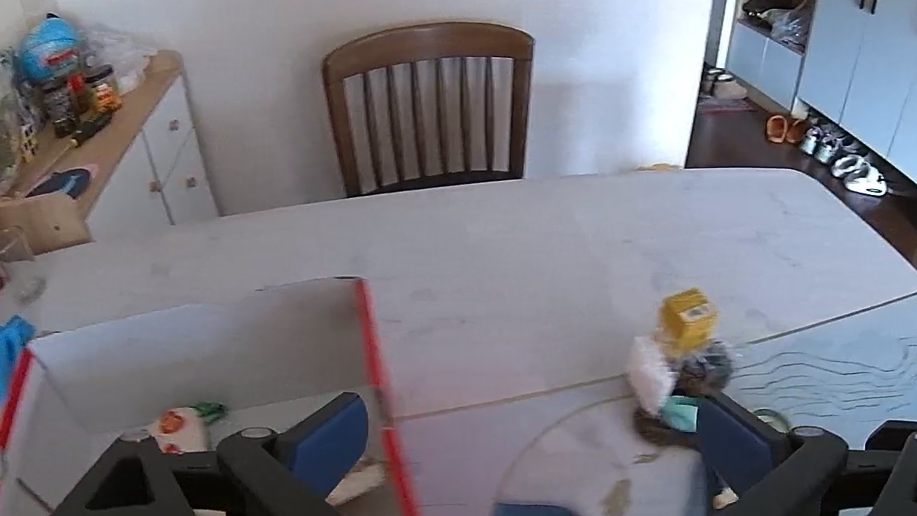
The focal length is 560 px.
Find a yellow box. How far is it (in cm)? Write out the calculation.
Pixel: (689, 316)
Edges: (661, 330), (717, 311)
Size in the image = √((717 − 661)² + (330 − 311)²) = 59 px
True size ≈ 4.5 cm
Depth = focal length × true size / size in the image = 560 × 4.5 / 59 = 42.7 cm
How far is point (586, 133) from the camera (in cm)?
143.4
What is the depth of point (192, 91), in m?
1.022
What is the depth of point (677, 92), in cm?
143.9
